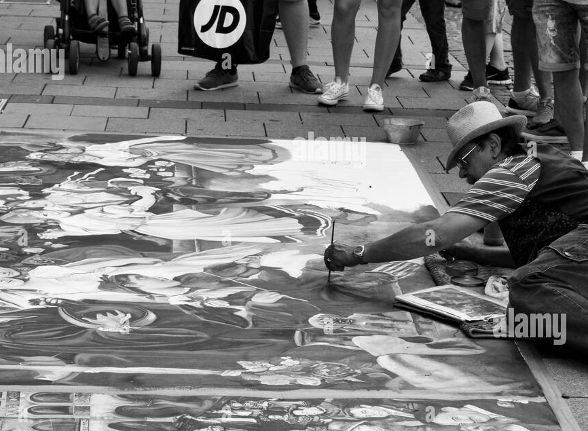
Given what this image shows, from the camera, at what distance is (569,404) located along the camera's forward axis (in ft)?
10.4

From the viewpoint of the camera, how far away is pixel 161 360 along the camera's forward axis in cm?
333

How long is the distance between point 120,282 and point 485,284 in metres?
1.29

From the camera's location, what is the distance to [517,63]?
6.48 meters

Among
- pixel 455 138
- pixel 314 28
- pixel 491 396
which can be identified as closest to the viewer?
pixel 491 396

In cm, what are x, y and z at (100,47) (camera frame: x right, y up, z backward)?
(-120, 104, -698)

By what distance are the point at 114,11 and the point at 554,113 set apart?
283 cm

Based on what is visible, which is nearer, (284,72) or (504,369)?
(504,369)

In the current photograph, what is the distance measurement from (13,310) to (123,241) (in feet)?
2.37

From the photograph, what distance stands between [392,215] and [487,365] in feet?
4.47

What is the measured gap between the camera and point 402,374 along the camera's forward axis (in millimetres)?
3314

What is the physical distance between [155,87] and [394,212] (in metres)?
2.43

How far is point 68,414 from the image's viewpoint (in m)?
2.98

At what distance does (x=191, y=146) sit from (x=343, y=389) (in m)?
2.53

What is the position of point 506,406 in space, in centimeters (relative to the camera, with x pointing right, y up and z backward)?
(59, -53, -314)

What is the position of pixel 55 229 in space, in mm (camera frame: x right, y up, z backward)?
(-916, -52, -4339)

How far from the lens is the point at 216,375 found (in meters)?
3.24

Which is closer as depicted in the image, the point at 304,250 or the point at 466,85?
the point at 304,250

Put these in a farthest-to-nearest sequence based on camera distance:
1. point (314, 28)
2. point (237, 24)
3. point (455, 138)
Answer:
point (314, 28), point (237, 24), point (455, 138)

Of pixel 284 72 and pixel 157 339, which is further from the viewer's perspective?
pixel 284 72

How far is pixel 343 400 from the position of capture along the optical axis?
3121 millimetres

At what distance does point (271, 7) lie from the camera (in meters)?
6.41

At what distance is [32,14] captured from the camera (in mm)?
8462
